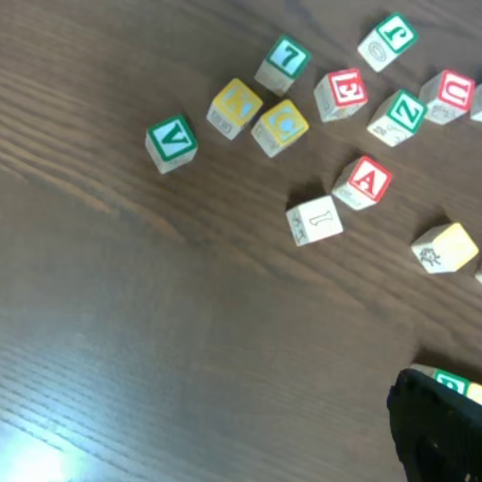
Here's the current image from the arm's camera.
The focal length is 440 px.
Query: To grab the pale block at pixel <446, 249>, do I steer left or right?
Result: right
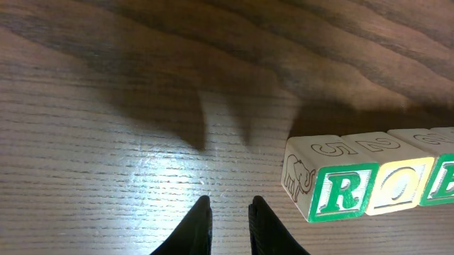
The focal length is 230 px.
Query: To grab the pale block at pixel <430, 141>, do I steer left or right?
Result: right
